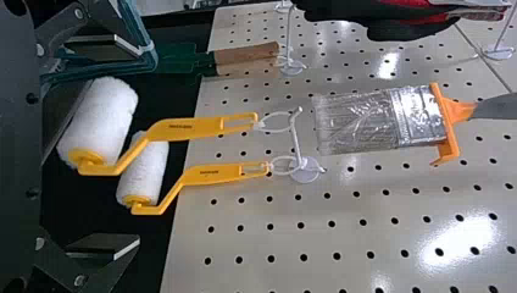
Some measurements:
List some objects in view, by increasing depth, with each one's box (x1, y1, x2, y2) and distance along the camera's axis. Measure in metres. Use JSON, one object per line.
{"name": "white paint roller", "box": [57, 77, 138, 168], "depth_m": 0.212}
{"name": "white paint roller", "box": [116, 132, 169, 205], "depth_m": 0.266}
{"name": "black red glove", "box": [293, 0, 462, 42], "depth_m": 0.273}
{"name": "white plastic hook", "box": [254, 106, 326, 183], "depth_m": 0.282}
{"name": "white plastic hook", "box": [482, 5, 517, 61], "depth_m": 0.364}
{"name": "wooden handle green trowel", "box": [155, 42, 279, 77], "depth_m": 0.371}
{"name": "white plastic hook", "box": [280, 5, 306, 76], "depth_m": 0.388}

